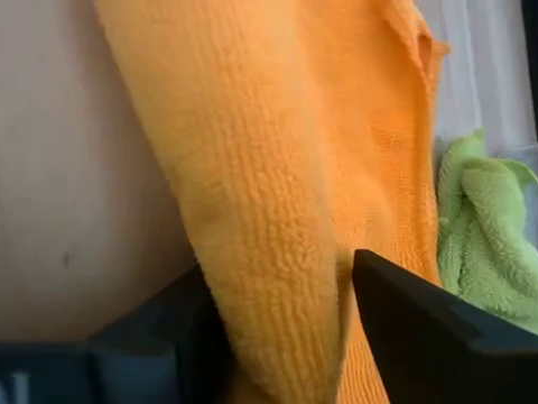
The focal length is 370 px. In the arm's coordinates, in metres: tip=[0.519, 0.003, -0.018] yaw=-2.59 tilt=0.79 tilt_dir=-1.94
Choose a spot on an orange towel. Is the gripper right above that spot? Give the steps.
Orange towel: at (276, 303)
Spot straight below the gripper: (300, 264)
Error right in the picture ≈ -0.029 m
Error up in the picture ≈ -0.006 m
Picture right, in the arm's axes = (cos(yaw), sin(yaw)) = (cos(-2.59), sin(-2.59)) = (-0.852, -0.524)
Picture up, in the arm's axes = (-sin(yaw), cos(yaw)) = (0.524, -0.852)
Move = error right × picture right + error up × picture up = -0.029 × (-0.852, -0.524) + (-0.006) × (0.524, -0.852) = (0.022, 0.020) m
New position = tip + move = (0.519, 0.003) + (0.022, 0.020) = (0.541, 0.023) m
Distance to move = √(0.022² + 0.020²) = 0.030 m
Lined up (within 0.02 m)? 0.030 ≥ 0.02, so no
